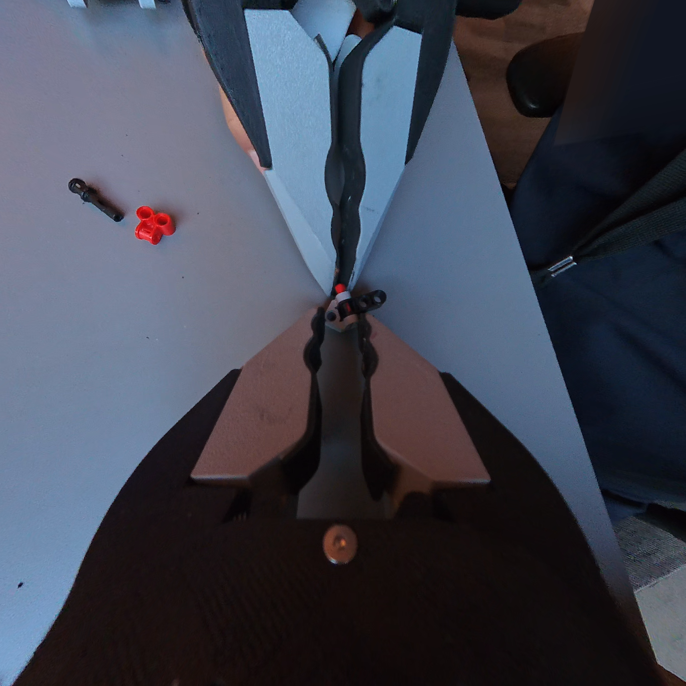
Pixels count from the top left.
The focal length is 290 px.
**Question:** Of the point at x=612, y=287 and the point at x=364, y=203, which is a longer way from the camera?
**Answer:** Of the point at x=612, y=287 and the point at x=364, y=203, the one sitting further away is the point at x=612, y=287.

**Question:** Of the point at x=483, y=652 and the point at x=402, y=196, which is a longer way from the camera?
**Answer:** Of the point at x=483, y=652 and the point at x=402, y=196, the one sitting further away is the point at x=402, y=196.

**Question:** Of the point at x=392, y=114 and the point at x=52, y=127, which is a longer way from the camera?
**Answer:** Of the point at x=392, y=114 and the point at x=52, y=127, the one sitting further away is the point at x=52, y=127.

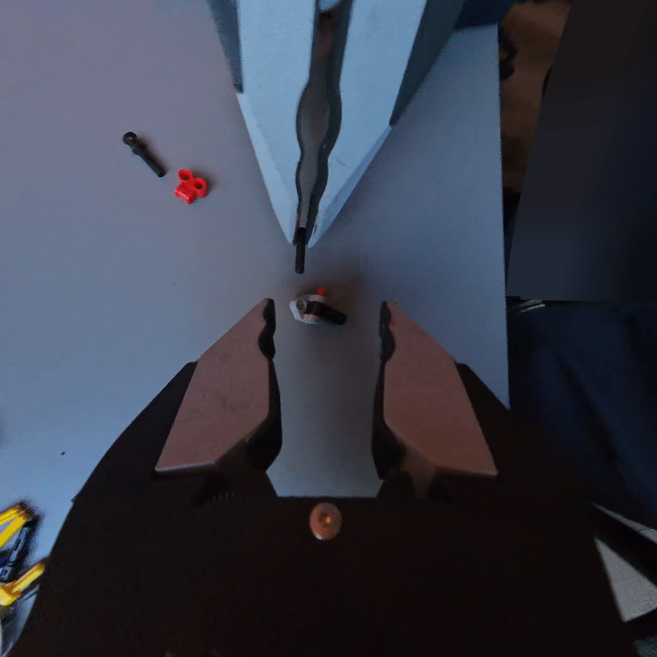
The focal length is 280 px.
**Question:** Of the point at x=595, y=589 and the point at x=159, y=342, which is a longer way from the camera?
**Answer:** Of the point at x=595, y=589 and the point at x=159, y=342, the one sitting further away is the point at x=159, y=342.

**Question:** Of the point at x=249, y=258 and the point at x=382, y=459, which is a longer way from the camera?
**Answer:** Of the point at x=249, y=258 and the point at x=382, y=459, the one sitting further away is the point at x=249, y=258.

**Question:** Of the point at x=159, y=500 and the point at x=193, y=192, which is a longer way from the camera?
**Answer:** Of the point at x=159, y=500 and the point at x=193, y=192, the one sitting further away is the point at x=193, y=192.

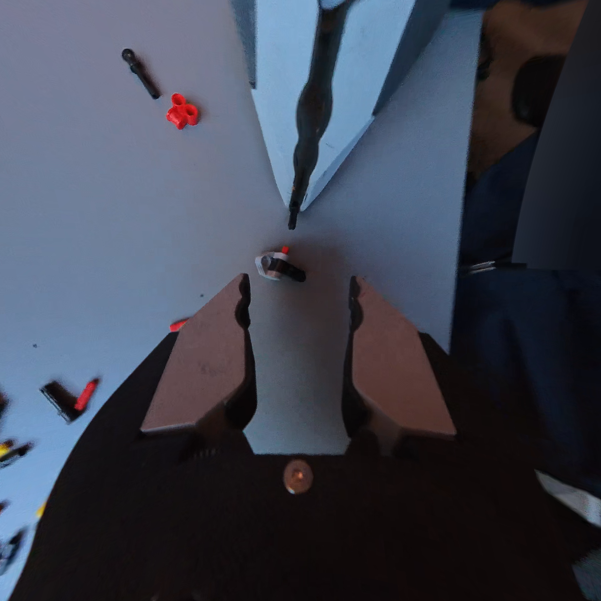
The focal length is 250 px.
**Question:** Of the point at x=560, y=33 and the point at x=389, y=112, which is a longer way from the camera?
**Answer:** Of the point at x=560, y=33 and the point at x=389, y=112, the one sitting further away is the point at x=560, y=33.

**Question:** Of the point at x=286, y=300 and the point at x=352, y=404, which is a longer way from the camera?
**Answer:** Of the point at x=286, y=300 and the point at x=352, y=404, the one sitting further away is the point at x=286, y=300.

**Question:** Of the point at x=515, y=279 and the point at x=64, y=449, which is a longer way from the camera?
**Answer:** Of the point at x=515, y=279 and the point at x=64, y=449, the one sitting further away is the point at x=515, y=279.

